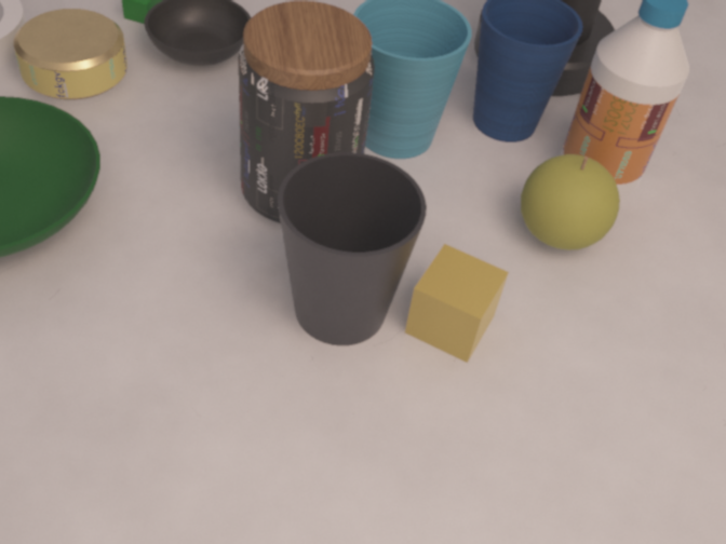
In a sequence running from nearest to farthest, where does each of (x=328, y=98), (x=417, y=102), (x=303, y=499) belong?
(x=303, y=499), (x=328, y=98), (x=417, y=102)

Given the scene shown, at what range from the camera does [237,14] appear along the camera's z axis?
754 mm

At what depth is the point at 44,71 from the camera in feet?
2.18

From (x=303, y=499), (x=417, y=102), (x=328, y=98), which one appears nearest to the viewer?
(x=303, y=499)

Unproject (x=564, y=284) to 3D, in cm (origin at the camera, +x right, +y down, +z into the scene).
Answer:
(14.3, 0.9, 60.6)

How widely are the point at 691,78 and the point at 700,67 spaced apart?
23 millimetres

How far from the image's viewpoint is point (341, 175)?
0.53 m

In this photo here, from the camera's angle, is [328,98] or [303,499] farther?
[328,98]

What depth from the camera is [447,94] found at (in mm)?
644

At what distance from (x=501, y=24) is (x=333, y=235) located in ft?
0.82

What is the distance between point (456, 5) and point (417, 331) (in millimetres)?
415

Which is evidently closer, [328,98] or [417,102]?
[328,98]

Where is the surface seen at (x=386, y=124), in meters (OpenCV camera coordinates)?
(0.018, -0.112, 0.649)

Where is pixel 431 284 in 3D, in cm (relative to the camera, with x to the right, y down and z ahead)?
(4.3, 0.8, 53.3)

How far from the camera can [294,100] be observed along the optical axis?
1.736 feet

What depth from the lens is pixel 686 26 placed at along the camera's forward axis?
0.85 meters

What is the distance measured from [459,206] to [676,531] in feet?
0.91

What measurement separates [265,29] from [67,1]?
0.33m

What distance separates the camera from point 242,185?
62.1cm

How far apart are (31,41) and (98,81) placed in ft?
0.20

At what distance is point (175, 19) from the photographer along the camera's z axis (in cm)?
75.5

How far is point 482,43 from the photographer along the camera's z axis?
0.66 m
